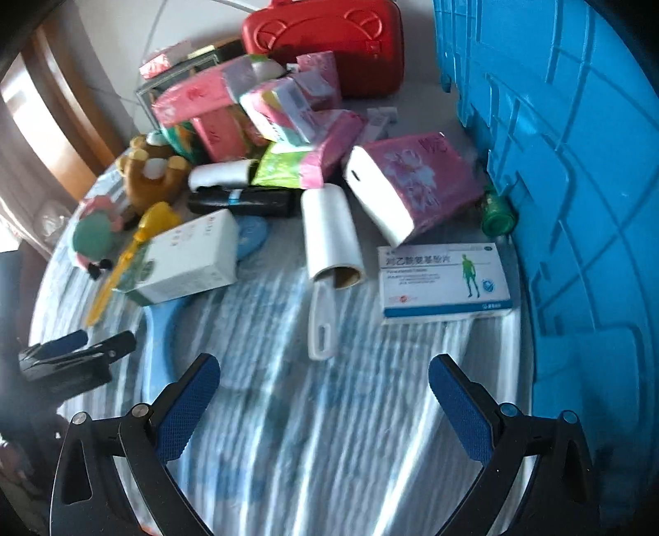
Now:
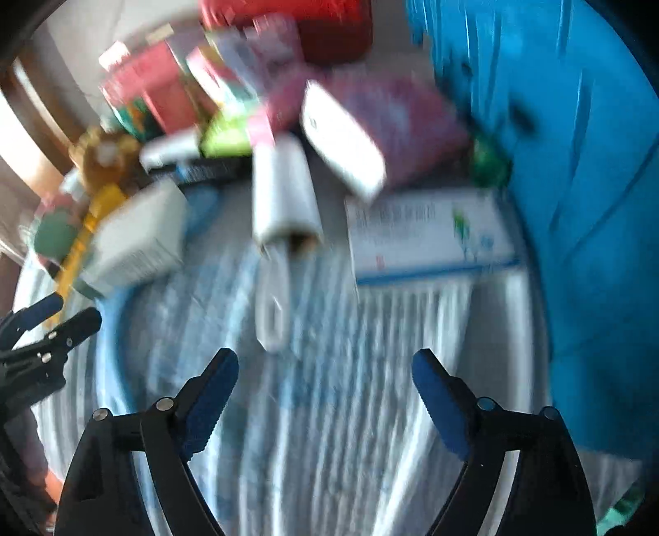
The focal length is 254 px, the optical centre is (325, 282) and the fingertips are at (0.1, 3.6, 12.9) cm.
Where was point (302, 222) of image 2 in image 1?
[348, 262]
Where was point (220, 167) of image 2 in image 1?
[271, 203]
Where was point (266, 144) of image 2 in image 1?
[317, 190]
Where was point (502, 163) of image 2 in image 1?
[509, 214]
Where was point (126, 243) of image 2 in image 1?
[183, 262]
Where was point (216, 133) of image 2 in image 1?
[267, 170]
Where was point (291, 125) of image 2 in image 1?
[335, 169]
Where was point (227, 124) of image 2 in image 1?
[279, 164]
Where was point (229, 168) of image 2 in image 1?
[279, 205]
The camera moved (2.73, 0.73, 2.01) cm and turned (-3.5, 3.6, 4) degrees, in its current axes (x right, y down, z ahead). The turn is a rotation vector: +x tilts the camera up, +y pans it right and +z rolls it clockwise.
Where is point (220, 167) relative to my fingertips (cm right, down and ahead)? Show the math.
Match in image 1: (271, 203)
Lens distortion: too large to triangulate
Estimated depth ~ 23.0 cm
Right of the camera ~ -10.9 cm
Down from the camera ~ -12.0 cm
Offset = (right, down, depth) - fingertips = (-10.9, -12.0, 23.0) - (0.1, 3.6, 12.9) = (-11.0, -15.6, 10.1) cm
Between the fingers? no
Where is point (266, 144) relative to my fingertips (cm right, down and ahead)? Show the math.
Match in image 1: (317, 190)
Lens distortion: too large to triangulate
Estimated depth ~ 21.1 cm
Right of the camera ~ -5.6 cm
Down from the camera ~ -13.1 cm
Offset = (right, down, depth) - fingertips = (-5.6, -13.1, 21.1) - (0.1, 3.6, 12.9) = (-5.7, -16.7, 8.2) cm
Between the fingers? no
